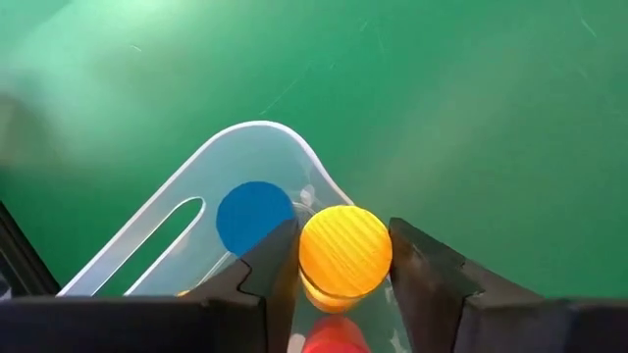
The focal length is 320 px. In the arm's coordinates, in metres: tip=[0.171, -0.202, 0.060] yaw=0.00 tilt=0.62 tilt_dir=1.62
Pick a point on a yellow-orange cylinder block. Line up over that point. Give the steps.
Yellow-orange cylinder block: pixel (344, 251)
Going straight down, the gripper lands at: (345, 234)
Gap right in the image ≈ -0.001 m
Gap up in the image ≈ -0.006 m
Image right, in the arm's axes = (cos(yaw), sin(yaw)) = (cos(0.00), sin(0.00)) = (1.000, 0.000)
Image up, in the arm's axes = (-sin(yaw), cos(yaw)) = (0.000, 1.000)
Move = gap right × image right + gap up × image up = -0.001 × (1.000, 0.000) + (-0.006) × (0.000, 1.000) = (-0.001, -0.006) m
Target = tip + move = (0.171, -0.202) + (-0.001, -0.006) = (0.170, -0.208) m
Distance to move = √((-0.001)² + (-0.006)²) = 0.006 m
Lined up before the move (within 0.02 m)? 0.006 < 0.02, so yes
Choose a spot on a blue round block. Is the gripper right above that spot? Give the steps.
Blue round block: pixel (253, 216)
Going straight down, the gripper lands at: (345, 234)
Gap right in the image ≈ -0.032 m
Gap up in the image ≈ 0.007 m
Image right, in the arm's axes = (cos(yaw), sin(yaw)) = (cos(0.00), sin(0.00)) = (1.000, 0.000)
Image up, in the arm's axes = (-sin(yaw), cos(yaw)) = (0.000, 1.000)
Move = gap right × image right + gap up × image up = -0.032 × (1.000, 0.000) + 0.007 × (0.000, 1.000) = (-0.032, 0.007) m
Target = tip + move = (0.171, -0.202) + (-0.032, 0.007) = (0.139, -0.195) m
Distance to move = √((-0.032)² + 0.007²) = 0.033 m
Lined up (within 0.02 m)? 0.033 ≥ 0.02, so no
